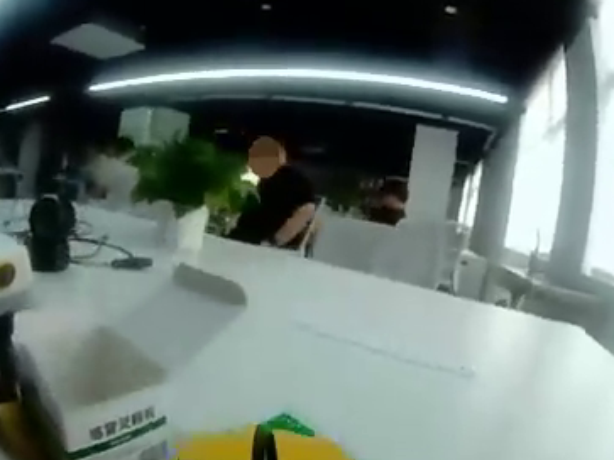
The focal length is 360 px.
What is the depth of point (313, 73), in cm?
362.9
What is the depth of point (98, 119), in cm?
449.2
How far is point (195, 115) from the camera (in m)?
4.701
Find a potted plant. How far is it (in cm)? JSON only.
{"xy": [186, 176], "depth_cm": 86.8}
